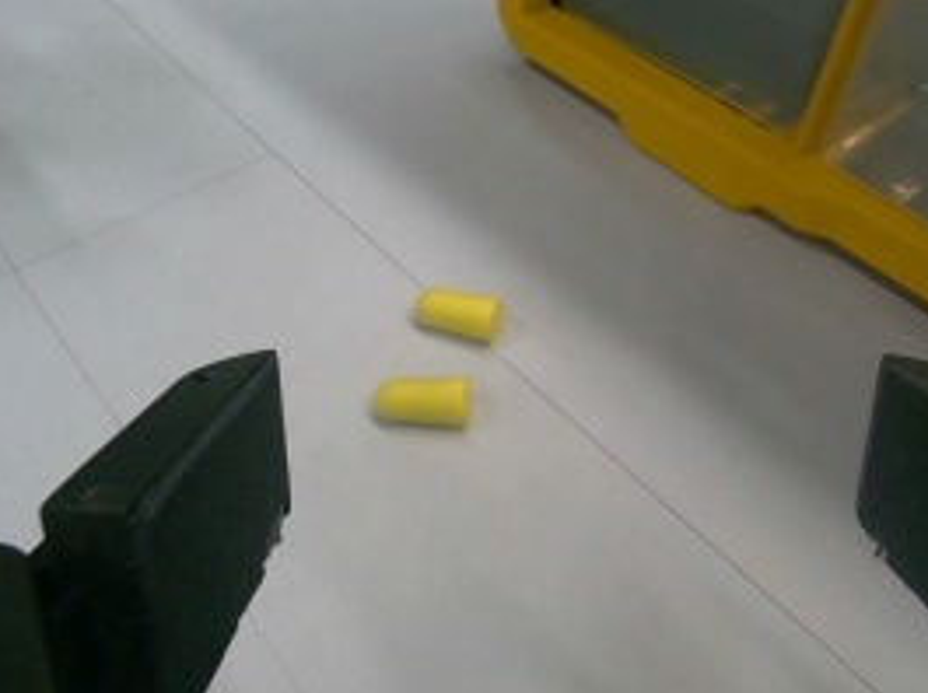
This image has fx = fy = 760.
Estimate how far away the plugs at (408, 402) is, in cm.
20.0
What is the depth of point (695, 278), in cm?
23.7
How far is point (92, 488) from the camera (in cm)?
6.6
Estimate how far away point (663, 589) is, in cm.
17.6
